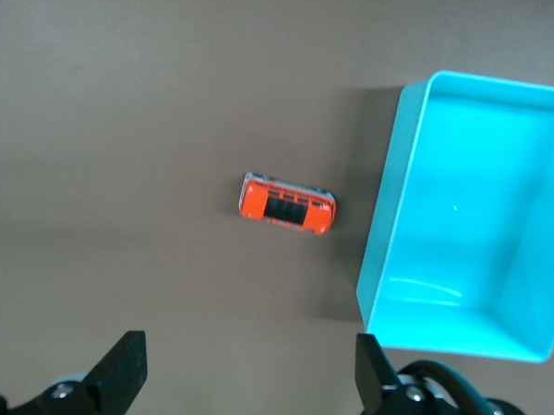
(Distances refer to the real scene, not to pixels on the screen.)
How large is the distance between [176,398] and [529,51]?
2.325 ft

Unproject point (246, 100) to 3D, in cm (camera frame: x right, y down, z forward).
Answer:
(-3.8, -13.5, 44.8)

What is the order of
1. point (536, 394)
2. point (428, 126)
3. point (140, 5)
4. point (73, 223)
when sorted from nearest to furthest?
point (140, 5)
point (428, 126)
point (73, 223)
point (536, 394)

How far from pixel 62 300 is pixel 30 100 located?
282 millimetres

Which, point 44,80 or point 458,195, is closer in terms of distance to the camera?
point 44,80

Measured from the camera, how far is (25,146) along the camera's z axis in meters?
0.459

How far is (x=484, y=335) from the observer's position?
18.87 inches

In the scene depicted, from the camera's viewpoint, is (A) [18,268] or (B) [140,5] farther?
(A) [18,268]

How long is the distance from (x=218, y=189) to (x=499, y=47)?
39.5cm

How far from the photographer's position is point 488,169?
47.5 cm

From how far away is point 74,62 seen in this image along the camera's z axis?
0.432 meters

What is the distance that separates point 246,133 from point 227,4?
150 mm

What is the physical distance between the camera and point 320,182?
0.481m

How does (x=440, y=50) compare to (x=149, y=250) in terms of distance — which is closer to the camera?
(x=440, y=50)

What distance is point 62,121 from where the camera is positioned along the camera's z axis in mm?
451

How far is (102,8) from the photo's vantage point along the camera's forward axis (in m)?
0.416

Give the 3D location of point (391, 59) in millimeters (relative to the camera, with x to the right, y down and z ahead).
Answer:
(140, -182, 437)

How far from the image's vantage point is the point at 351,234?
502 mm

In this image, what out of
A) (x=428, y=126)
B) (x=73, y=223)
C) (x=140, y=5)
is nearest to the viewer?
(x=140, y=5)

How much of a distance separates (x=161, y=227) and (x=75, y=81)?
0.691 feet

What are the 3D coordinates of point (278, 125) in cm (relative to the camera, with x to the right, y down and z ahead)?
(0.2, -10.4, 45.8)

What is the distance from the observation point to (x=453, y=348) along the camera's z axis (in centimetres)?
44.0

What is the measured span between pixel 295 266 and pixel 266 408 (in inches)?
10.31
